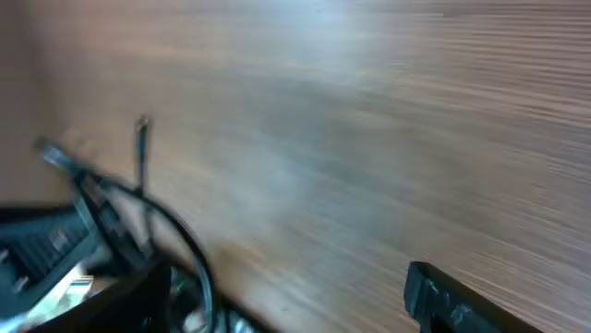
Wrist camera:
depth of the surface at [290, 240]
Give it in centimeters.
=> 33.2 cm
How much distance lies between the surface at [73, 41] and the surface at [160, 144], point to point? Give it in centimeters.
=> 26.5 cm
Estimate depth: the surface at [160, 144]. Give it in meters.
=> 0.441 m
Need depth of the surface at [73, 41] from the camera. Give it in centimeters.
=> 50.8 cm
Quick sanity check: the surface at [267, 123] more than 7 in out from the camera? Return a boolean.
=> true
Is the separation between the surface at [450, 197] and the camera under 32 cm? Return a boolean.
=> true
